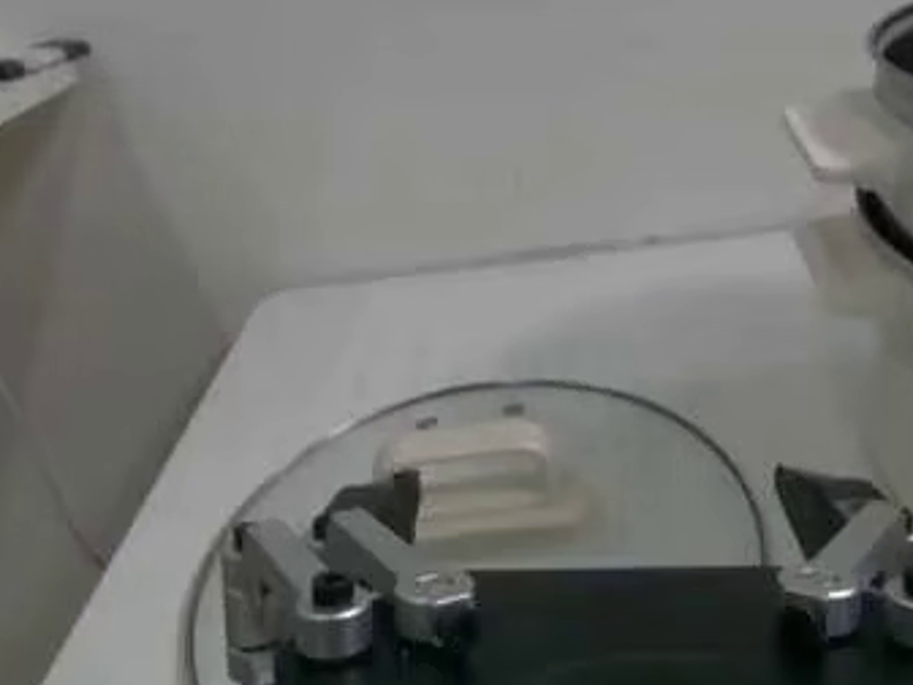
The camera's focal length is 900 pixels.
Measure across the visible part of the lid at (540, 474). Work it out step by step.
Physical size ≈ 26.6 cm
Edges: (275, 474), (740, 474)
Apparent size = 740 − 275 = 465 px
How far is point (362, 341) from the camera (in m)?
0.66
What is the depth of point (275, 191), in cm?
72.3
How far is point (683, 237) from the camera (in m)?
0.74
